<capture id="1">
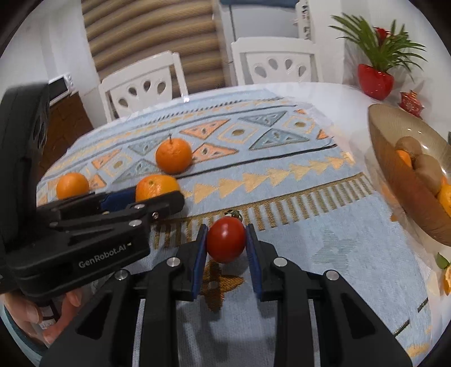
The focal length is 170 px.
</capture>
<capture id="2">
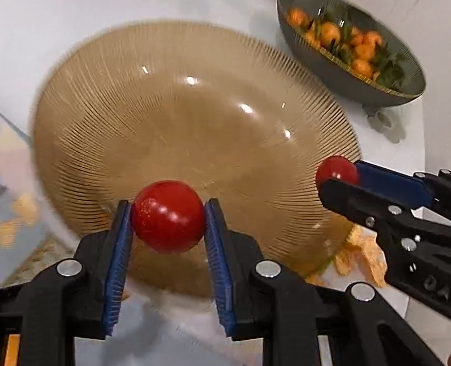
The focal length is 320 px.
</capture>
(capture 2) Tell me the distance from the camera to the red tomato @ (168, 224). roughly 4.4 inches
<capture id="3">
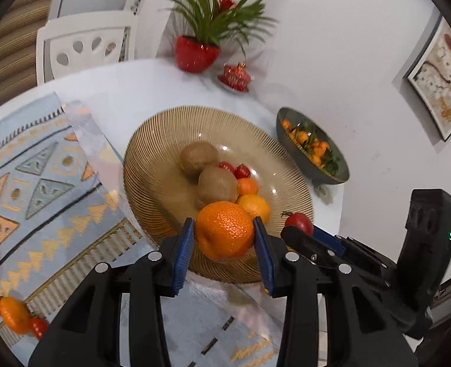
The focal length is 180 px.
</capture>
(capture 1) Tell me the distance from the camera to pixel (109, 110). roughly 22.2 inches
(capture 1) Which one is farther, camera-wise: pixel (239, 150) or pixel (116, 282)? pixel (239, 150)
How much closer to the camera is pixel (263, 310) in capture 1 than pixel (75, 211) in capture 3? 2.5 inches
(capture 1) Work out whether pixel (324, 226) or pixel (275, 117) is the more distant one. pixel (275, 117)
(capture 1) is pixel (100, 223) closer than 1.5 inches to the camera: no
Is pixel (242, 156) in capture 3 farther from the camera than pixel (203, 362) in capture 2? yes
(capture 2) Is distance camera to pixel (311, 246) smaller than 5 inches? no
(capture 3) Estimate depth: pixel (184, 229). roughly 4.1 inches
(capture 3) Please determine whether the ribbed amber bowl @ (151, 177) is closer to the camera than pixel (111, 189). no
